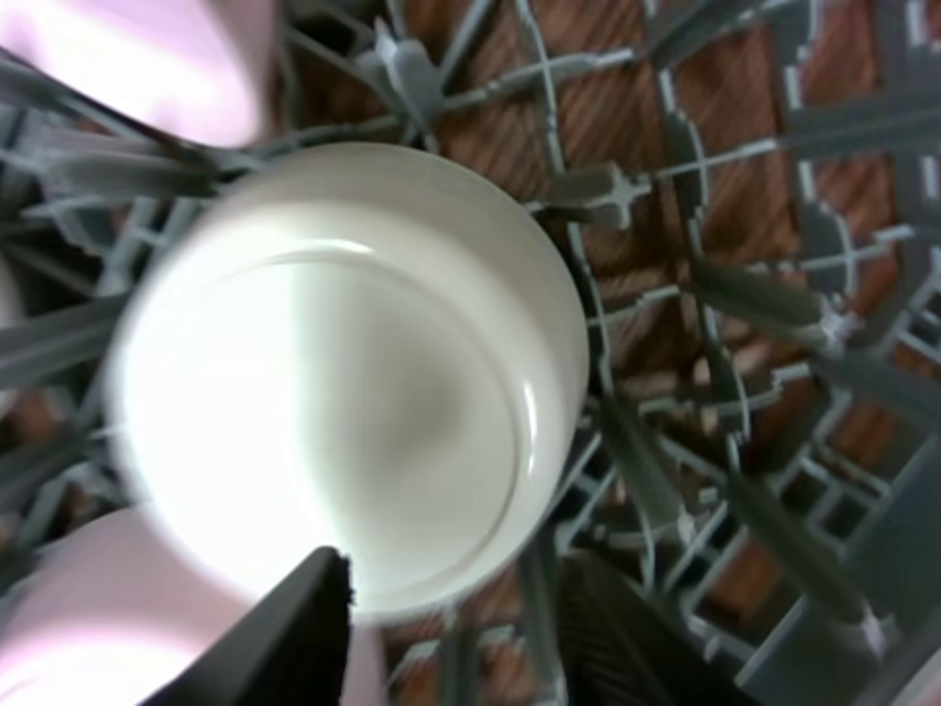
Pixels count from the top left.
Q1. Does the direction the gripper faces take it within 0.049 m of the white bowl at (349, 361)?
A1. yes

Q2. how far ahead along the gripper direction is the white bowl at (349, 361)
Report lengths in m. Leave out the unit.
A2. 0.04

